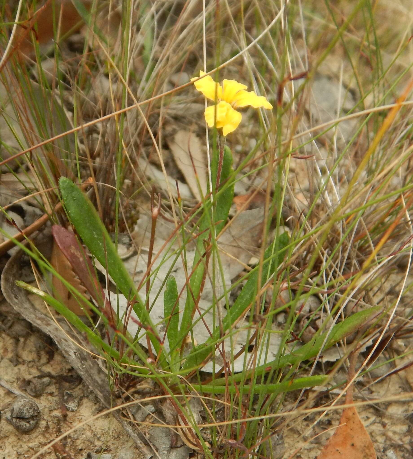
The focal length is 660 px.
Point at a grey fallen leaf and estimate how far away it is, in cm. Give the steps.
Pixel: (230, 266)
Edge pixels: (95, 260), (280, 333)
Span in pixels = √((280 - 95)² + (333 - 260)²) = 199 px
True span ≈ 5.8 cm
Depth = focal length × true span / span in pixels = 660 × 5.8 / 199 = 19.2 cm
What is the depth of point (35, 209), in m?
0.191
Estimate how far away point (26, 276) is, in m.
0.182
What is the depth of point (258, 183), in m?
0.224
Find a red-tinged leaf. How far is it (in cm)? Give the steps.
Pixel: (79, 262)
Edge pixels: (56, 225), (108, 310)
Span in pixels = √((108 - 56)² + (310 - 225)²) = 100 px
True span ≈ 2.6 cm
Depth = focal length × true span / span in pixels = 660 × 2.6 / 100 = 17.2 cm
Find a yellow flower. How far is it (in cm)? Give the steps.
Pixel: (227, 101)
Edge pixels: (191, 80), (270, 109)
Span in pixels = √((270 - 191)² + (109 - 80)²) = 84 px
True span ≈ 2.0 cm
Depth = focal length × true span / span in pixels = 660 × 2.0 / 84 = 15.7 cm
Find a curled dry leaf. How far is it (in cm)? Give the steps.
Pixel: (69, 278)
Edge pixels: (53, 240), (79, 314)
Span in pixels = √((79 - 53)² + (314 - 240)²) = 78 px
True span ≈ 2.2 cm
Depth = focal length × true span / span in pixels = 660 × 2.2 / 78 = 18.6 cm
